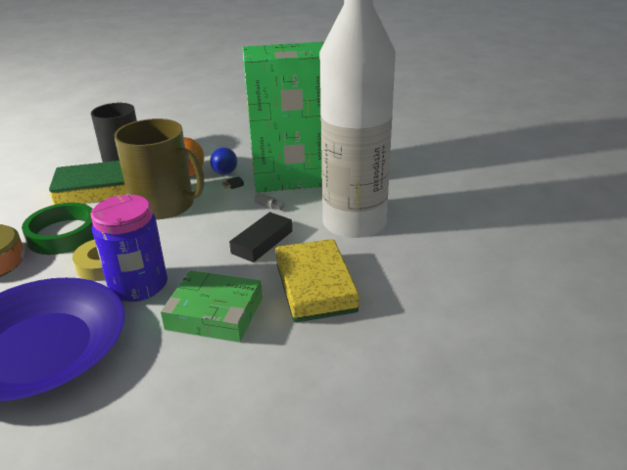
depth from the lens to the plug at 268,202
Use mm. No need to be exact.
853
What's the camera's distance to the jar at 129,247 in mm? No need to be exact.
647
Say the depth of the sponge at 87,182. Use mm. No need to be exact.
875
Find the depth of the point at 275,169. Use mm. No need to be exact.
883
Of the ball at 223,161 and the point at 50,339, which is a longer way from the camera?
ball at 223,161
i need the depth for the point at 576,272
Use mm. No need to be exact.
720
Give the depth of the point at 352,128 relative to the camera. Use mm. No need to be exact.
708
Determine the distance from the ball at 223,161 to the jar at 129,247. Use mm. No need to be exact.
309
